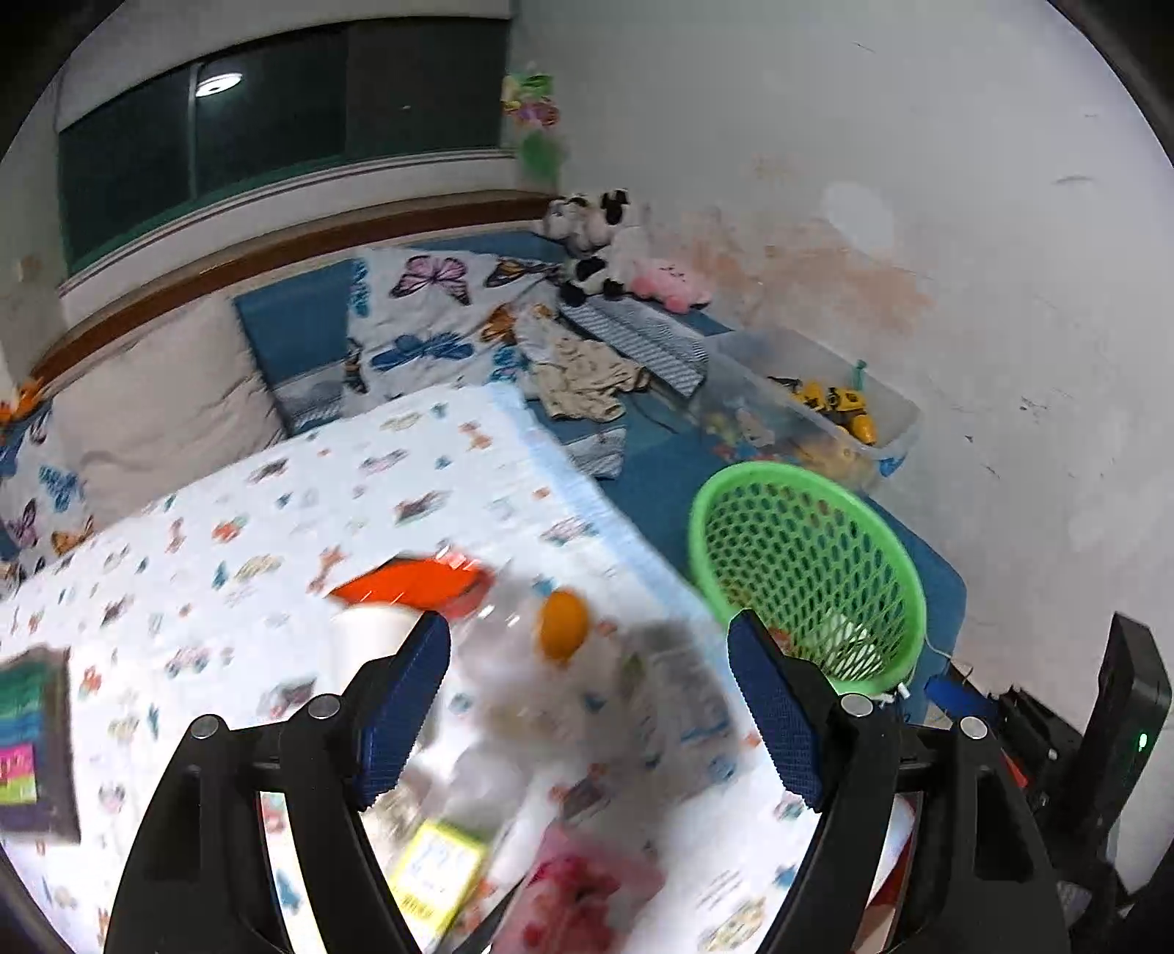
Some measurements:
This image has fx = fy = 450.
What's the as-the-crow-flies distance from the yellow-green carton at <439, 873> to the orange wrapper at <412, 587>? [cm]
16.9 centimetres
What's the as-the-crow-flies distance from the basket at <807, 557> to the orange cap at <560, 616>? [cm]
37.7 centimetres
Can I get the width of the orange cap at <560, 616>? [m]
0.033 metres
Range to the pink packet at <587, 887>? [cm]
17.8 centimetres
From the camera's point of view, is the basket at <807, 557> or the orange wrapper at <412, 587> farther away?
The basket
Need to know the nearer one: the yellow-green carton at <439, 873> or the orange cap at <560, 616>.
The yellow-green carton
